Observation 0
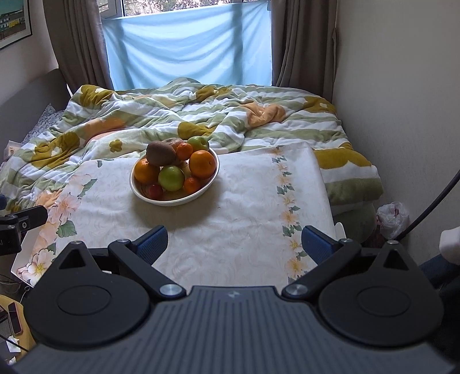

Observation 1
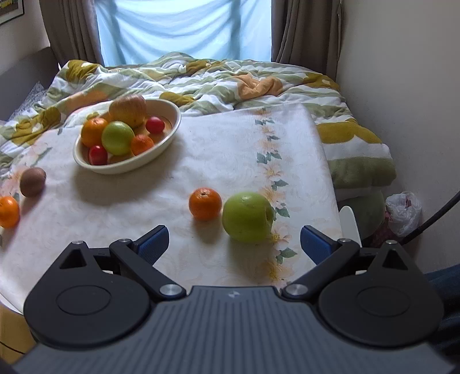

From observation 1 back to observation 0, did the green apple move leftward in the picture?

yes

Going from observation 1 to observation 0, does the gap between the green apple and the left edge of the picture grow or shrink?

shrink

